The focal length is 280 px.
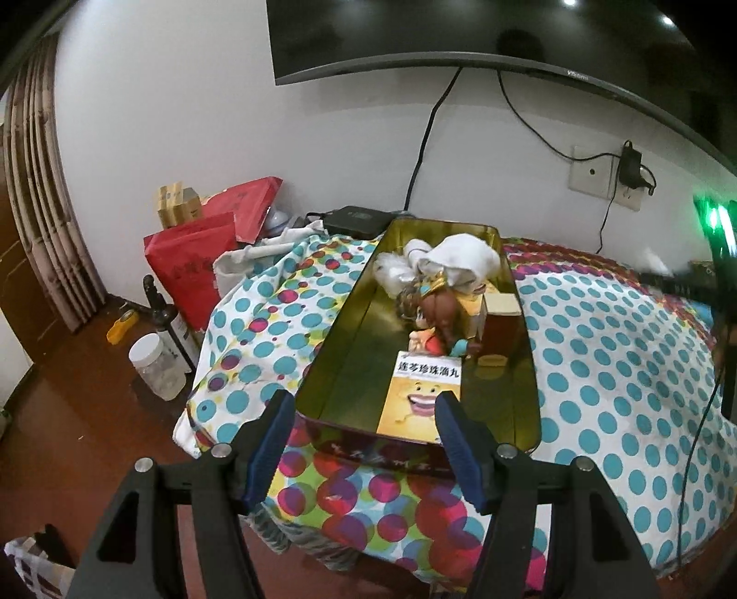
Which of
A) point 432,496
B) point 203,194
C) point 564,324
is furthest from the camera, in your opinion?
point 203,194

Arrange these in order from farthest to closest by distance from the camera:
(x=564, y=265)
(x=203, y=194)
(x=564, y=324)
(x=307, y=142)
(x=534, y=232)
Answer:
1. (x=203, y=194)
2. (x=307, y=142)
3. (x=534, y=232)
4. (x=564, y=265)
5. (x=564, y=324)

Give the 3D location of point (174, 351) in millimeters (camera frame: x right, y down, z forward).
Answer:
(-330, 58, 414)

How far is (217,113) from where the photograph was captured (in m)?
0.493

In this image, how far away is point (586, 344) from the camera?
24.6 cm

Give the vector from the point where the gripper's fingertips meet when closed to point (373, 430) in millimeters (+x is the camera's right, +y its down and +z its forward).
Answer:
(8, 50, 73)

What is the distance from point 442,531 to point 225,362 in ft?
0.836

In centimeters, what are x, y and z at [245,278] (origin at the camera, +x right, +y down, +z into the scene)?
(-18.2, -6.1, 40.8)

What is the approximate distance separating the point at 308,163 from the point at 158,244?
1.119 ft

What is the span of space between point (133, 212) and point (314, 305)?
1.152m

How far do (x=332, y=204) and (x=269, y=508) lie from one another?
55.7cm

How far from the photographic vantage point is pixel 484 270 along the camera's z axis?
0.833ft

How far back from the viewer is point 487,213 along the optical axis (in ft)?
1.529

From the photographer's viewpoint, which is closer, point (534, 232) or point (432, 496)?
point (432, 496)

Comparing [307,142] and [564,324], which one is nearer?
[564,324]

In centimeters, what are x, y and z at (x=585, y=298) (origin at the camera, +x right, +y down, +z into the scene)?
(31.3, -2.8, 30.9)

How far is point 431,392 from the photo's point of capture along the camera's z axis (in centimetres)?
18.6

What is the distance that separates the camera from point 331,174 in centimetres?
52.8

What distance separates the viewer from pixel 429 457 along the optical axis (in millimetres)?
149

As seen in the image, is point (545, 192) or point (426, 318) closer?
point (426, 318)

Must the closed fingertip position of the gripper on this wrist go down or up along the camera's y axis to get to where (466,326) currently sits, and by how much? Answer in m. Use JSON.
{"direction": "up", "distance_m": 0.027}

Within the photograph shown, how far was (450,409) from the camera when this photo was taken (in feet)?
0.311

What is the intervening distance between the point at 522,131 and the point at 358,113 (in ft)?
0.974

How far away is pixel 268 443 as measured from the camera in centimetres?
8.0

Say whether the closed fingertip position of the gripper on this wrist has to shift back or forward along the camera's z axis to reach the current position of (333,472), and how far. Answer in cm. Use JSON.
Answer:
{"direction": "forward", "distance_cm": 5.1}

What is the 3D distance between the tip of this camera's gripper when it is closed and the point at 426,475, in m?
0.094

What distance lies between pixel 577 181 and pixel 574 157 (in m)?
0.045
